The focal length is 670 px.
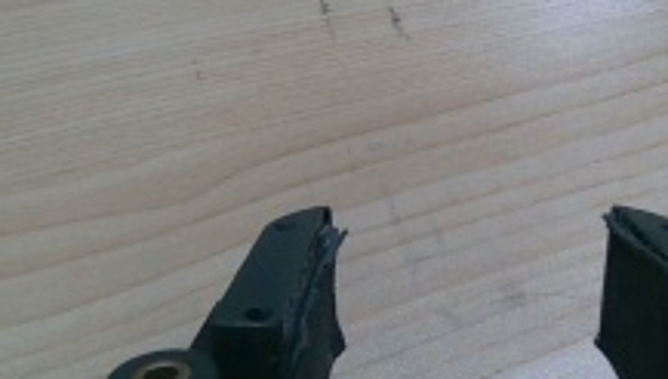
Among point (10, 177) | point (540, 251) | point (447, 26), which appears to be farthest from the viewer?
point (447, 26)

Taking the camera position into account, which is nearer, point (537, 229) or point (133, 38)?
point (537, 229)

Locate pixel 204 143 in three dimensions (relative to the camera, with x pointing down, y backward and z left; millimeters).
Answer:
(-13, -192, 36)

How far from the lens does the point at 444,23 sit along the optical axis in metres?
0.214

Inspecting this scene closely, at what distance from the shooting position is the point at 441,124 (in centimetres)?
18.9

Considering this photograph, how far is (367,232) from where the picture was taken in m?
0.170

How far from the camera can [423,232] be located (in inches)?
6.65

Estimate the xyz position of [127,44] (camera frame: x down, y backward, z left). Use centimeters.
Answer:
(-4.5, -21.9, 6.4)

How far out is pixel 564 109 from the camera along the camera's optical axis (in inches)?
7.44

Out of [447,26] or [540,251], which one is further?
[447,26]

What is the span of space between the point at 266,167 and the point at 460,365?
75 mm

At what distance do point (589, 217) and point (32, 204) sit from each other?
146mm

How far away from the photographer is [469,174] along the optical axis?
0.178m

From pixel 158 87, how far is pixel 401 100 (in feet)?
0.238

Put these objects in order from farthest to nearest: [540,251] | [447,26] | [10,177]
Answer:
[447,26] > [10,177] > [540,251]

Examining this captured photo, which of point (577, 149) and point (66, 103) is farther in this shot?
point (66, 103)

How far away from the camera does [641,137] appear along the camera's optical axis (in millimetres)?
181

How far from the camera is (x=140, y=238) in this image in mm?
175

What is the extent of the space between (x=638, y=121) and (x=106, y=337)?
152 mm

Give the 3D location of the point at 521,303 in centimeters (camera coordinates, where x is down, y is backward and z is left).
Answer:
(2.7, -15.5, -4.5)

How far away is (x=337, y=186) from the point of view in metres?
0.180

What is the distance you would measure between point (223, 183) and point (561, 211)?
0.090 meters

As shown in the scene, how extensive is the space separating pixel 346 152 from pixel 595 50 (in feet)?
0.280
